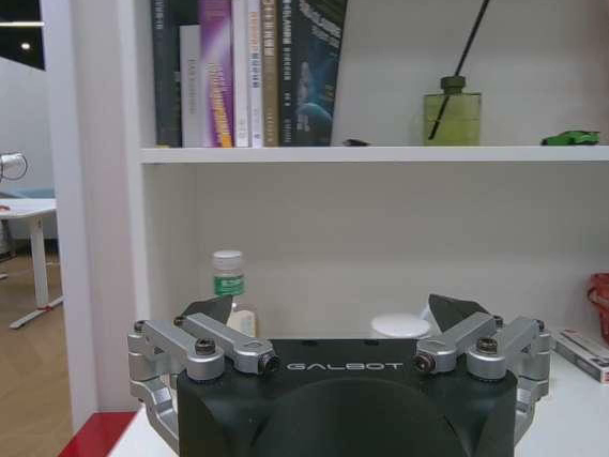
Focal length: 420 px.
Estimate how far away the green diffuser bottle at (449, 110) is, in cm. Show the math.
Actual span ~ 8.7 cm
Edge pixels: (424, 110), (480, 110)
Span in pixels = 480 - 424 = 56 px
Distance = focal length * actual span / span in pixels = 420 * 8.7 / 56 = 65.2 cm
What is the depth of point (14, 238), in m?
4.614
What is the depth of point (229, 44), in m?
0.562
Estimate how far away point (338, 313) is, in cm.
79.6
